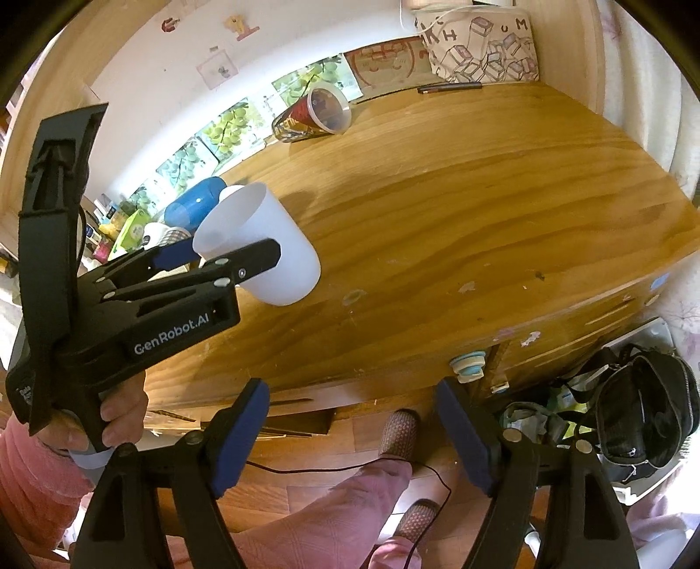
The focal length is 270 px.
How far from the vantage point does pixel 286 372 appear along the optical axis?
18.9 centimetres

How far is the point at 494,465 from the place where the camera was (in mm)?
62

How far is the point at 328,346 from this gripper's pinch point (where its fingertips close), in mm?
61

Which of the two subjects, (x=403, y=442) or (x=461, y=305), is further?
(x=403, y=442)

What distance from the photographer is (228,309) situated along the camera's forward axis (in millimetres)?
98

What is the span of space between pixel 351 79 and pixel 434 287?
50.0 cm

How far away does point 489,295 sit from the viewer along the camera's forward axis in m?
0.160

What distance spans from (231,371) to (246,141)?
528 millimetres

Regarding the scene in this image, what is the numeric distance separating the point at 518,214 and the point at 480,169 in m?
0.069

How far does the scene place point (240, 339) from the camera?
0.725 ft

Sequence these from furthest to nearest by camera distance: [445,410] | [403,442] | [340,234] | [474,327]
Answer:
[403,442]
[340,234]
[474,327]
[445,410]

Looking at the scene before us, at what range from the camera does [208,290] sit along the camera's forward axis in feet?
0.320

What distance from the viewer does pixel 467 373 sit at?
22.2 cm

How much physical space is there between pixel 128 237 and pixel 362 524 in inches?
29.18

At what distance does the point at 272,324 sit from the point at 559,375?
618mm

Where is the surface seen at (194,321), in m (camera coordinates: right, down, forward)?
(-0.058, 0.004, 0.087)

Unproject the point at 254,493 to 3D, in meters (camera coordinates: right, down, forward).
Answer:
(-0.400, 0.741, 0.848)

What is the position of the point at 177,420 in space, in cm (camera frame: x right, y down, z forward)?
(-33.2, 21.1, 39.8)

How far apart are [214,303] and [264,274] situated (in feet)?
0.275

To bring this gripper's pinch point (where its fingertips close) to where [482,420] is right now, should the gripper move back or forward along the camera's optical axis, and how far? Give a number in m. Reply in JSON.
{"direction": "back", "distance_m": 0.050}

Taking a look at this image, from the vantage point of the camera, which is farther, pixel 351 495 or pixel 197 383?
pixel 351 495

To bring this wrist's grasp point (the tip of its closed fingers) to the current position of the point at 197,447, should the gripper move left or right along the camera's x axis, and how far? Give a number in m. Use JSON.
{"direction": "left", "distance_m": 0.050}

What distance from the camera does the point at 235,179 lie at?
0.403 meters

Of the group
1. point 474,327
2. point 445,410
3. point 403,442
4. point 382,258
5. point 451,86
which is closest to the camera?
point 445,410

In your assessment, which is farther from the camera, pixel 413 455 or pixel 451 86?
pixel 413 455

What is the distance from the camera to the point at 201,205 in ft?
1.066

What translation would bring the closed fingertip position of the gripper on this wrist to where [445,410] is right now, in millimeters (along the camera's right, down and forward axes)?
(36, 5, -29)
